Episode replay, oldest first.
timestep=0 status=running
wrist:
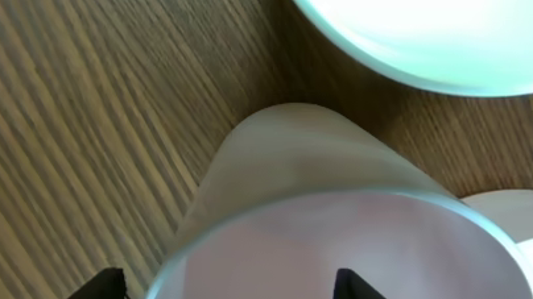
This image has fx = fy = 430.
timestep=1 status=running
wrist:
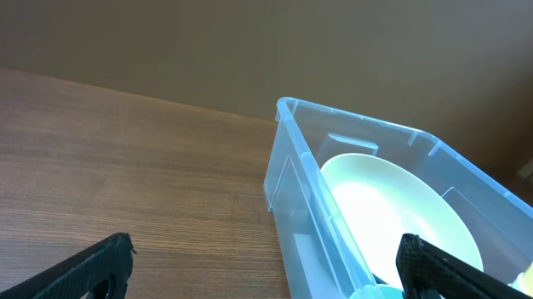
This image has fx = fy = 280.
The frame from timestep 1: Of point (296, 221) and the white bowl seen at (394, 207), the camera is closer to point (296, 221).
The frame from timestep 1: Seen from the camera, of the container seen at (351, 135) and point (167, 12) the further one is point (167, 12).
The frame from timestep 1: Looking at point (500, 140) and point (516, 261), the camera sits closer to point (516, 261).
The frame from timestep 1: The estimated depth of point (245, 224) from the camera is 35 cm.
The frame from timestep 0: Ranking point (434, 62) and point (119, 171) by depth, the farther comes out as point (119, 171).
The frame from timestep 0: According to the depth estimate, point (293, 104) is 15 cm from the camera.
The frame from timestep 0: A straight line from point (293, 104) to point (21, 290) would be 14 cm long.
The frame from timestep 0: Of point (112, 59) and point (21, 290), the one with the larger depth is point (21, 290).
